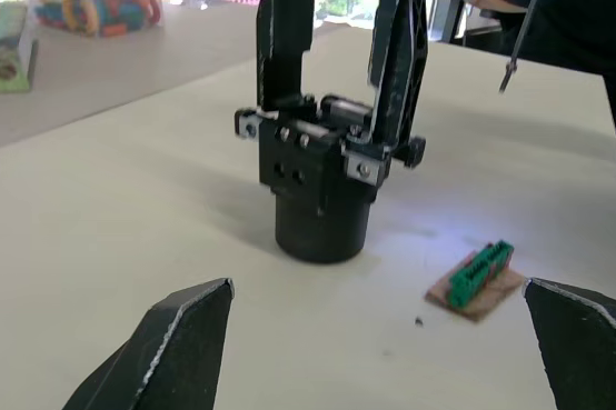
[request] Can I get the width of the small green-topped block at <493, 260>?
[1] 0.024 metres [2] 0.012 metres
[reply] [2] 0.012 metres
[request] Work out how far the small green-topped block at <493, 260> is from the camera's viewpoint.
[1] 0.096 metres [2] 0.044 metres [3] 0.211 metres
[reply] [3] 0.211 metres
